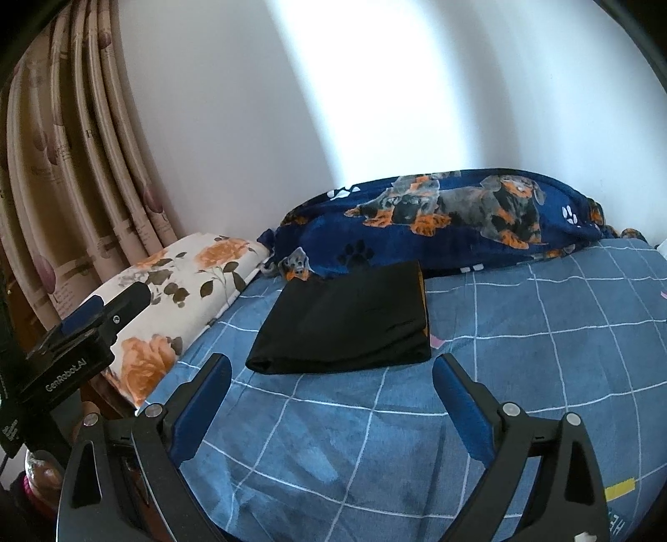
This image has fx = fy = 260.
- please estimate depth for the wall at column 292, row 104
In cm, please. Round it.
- 55 cm
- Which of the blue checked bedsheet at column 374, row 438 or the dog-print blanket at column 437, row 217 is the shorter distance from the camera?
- the blue checked bedsheet
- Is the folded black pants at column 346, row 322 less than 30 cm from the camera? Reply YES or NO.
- NO
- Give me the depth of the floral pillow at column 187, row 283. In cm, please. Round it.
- 62 cm
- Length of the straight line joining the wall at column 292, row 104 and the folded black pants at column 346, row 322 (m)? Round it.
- 0.57 m
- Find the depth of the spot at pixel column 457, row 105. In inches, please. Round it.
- 17 in
